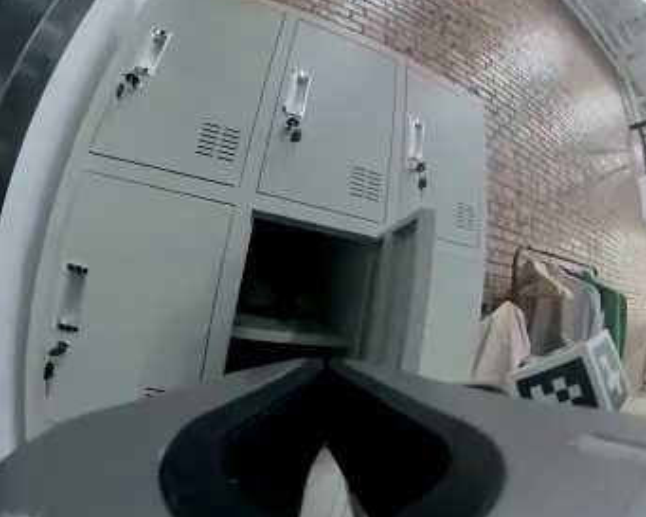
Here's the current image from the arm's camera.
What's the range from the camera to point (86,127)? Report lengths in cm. approximately 32.5 centimetres
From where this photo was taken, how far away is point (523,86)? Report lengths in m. approximately 1.373 metres
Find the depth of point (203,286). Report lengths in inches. approximately 16.1 inches
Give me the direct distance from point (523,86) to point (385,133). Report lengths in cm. approximately 158.6 centimetres
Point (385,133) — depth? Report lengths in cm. approximately 53.7 centimetres
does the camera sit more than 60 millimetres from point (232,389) yes
